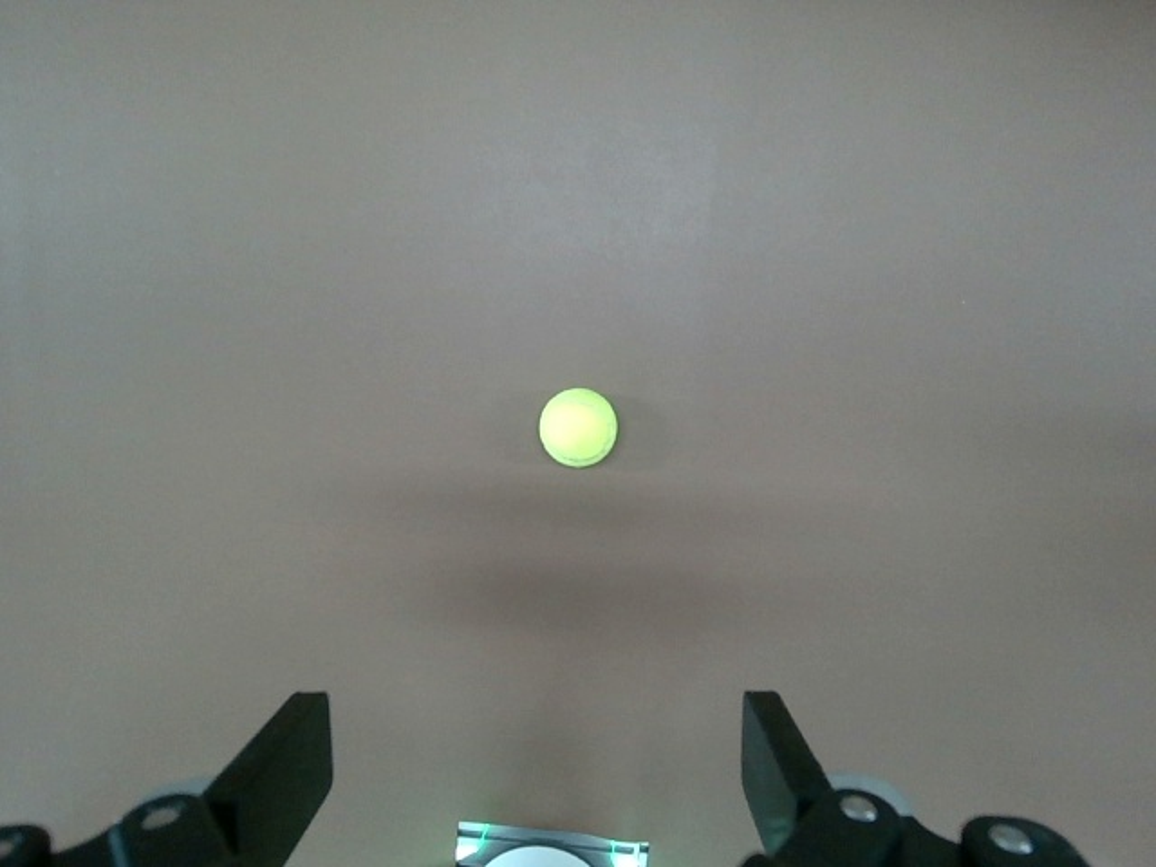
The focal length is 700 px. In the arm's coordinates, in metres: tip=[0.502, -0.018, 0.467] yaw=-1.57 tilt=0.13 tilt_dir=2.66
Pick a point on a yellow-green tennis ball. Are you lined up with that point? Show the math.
Yellow-green tennis ball: at (580, 423)
Where the gripper would land: (601, 412)
Gap right in the picture ~ -0.018 m
Gap up in the picture ~ -0.007 m
Picture right, in the arm's axes = (cos(yaw), sin(yaw)) = (cos(-1.57), sin(-1.57)) = (0.001, -1.000)
Picture up, in the arm's axes = (-sin(yaw), cos(yaw)) = (1.000, 0.001)
Move = gap right * picture right + gap up * picture up = -0.018 * (0.001, -1.000) + (-0.007) * (1.000, 0.001) = (-0.007, 0.018) m
Goal = tip + move = (0.502, -0.018) + (-0.007, 0.018) = (0.495, 0.000) m
Distance to move = sqrt((-0.007)**2 + 0.018**2) = 0.019 m
Lined up (within 0.02 m)? 0.019 < 0.02, so yes
